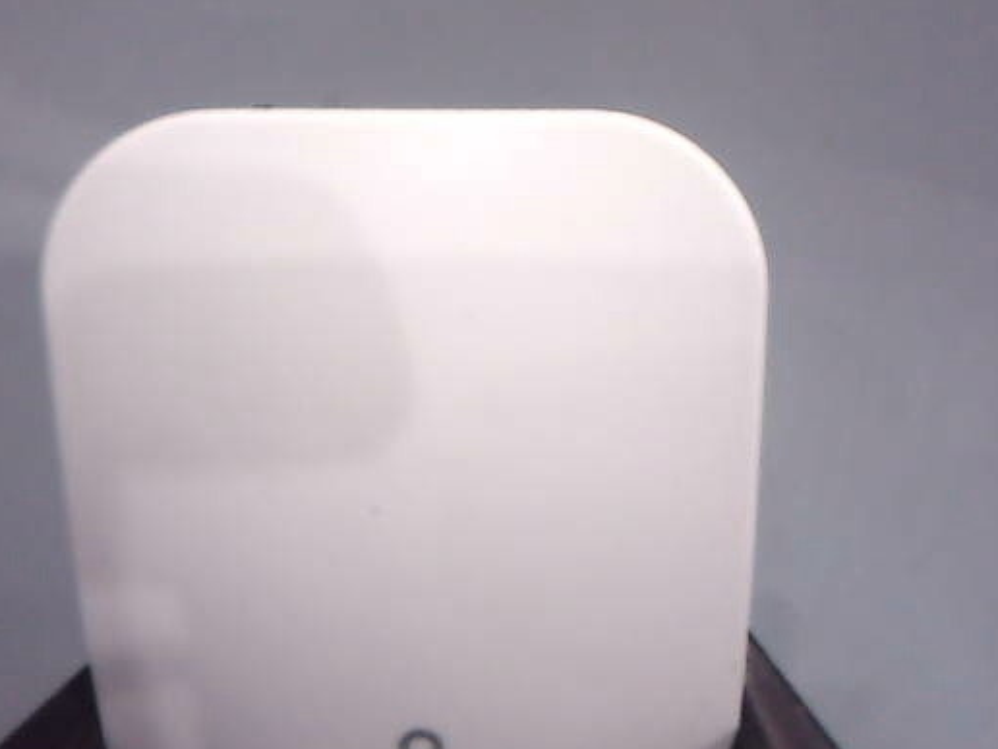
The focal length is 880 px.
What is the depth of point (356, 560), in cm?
7.8
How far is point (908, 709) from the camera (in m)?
0.235
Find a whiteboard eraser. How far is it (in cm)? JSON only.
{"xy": [409, 442], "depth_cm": 7.6}
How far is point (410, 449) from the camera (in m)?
0.076
